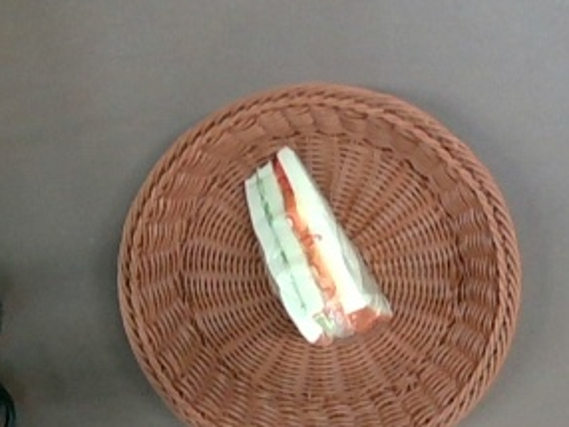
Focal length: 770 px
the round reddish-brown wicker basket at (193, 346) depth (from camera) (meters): 0.615
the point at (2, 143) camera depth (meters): 0.623
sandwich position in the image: (313, 253)
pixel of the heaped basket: Not in view.
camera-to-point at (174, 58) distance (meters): 0.599
